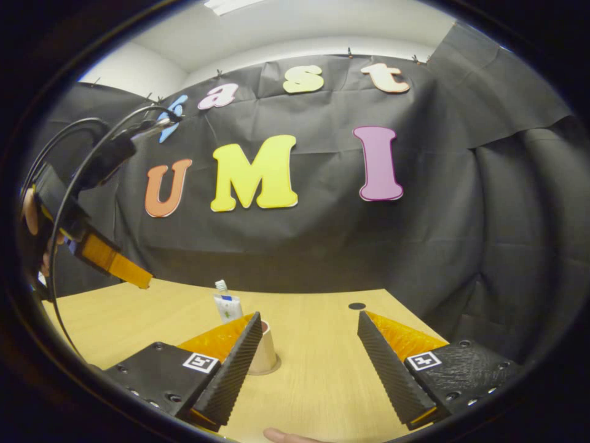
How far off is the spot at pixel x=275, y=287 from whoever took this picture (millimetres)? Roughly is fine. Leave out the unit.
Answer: 686
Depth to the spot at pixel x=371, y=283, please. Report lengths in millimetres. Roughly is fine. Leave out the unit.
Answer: 614
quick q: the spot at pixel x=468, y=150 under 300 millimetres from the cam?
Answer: Nope
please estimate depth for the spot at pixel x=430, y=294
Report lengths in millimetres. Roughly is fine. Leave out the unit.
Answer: 533
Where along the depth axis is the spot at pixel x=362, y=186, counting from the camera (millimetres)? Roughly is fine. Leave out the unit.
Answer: 590
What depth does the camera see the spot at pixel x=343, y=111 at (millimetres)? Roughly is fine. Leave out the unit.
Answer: 648
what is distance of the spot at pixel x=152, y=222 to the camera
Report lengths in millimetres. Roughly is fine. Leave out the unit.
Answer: 817
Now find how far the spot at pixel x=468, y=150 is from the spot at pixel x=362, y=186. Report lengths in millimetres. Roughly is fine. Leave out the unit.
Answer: 465
